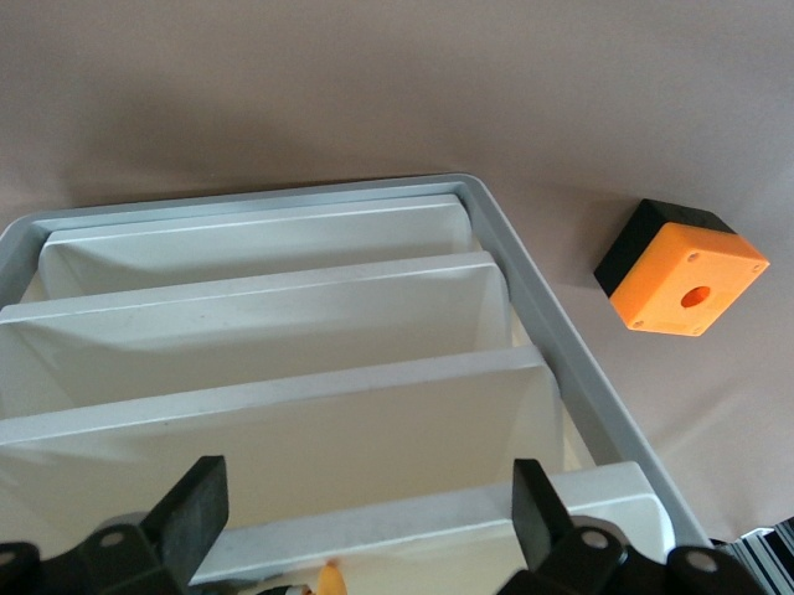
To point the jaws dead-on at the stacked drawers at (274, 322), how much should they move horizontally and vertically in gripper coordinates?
Left by 57 millimetres, up by 43 millimetres
